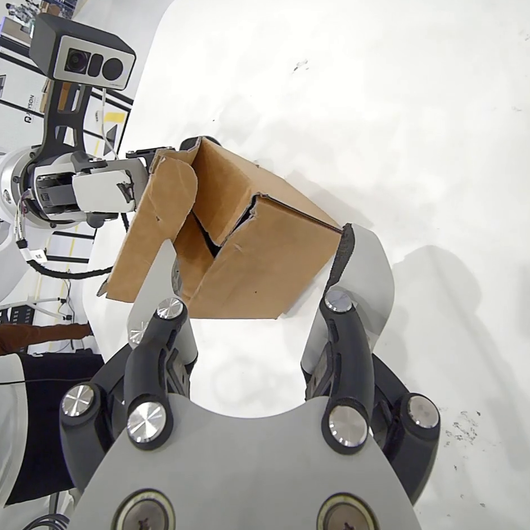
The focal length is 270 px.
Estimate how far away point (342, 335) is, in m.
0.07
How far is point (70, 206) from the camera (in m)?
0.19
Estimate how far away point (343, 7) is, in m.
0.20
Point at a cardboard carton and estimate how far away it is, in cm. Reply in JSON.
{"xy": [250, 241], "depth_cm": 14.3}
